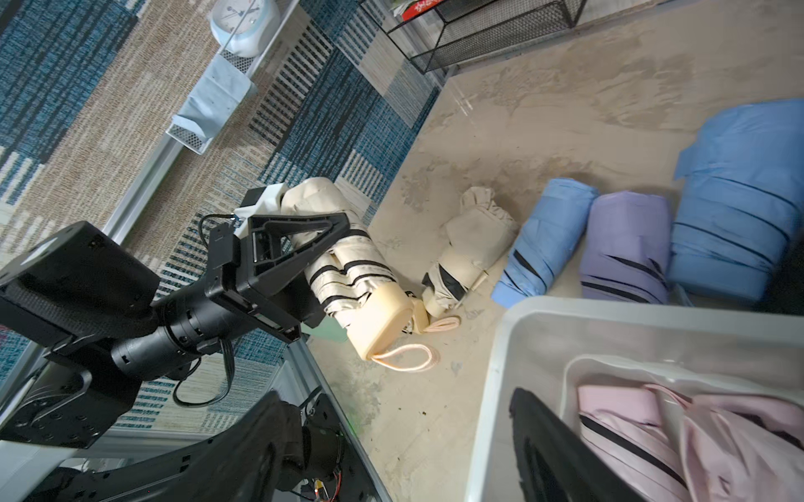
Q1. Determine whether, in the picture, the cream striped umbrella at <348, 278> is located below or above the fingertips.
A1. above

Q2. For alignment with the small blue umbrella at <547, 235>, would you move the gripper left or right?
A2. right

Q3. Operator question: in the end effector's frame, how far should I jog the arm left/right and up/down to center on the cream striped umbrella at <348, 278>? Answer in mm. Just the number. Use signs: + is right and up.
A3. [-37, -22]

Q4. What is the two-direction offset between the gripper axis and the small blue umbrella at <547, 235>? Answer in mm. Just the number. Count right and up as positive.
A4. [171, -44]

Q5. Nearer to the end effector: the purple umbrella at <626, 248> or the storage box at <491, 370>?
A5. storage box

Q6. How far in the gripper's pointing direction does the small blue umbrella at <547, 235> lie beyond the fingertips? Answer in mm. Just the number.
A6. 236

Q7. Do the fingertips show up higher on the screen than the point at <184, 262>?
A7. no

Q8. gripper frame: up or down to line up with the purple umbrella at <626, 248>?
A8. down

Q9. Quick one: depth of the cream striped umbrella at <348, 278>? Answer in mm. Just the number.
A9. 206

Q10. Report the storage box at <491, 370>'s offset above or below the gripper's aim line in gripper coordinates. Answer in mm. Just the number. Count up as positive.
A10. -72

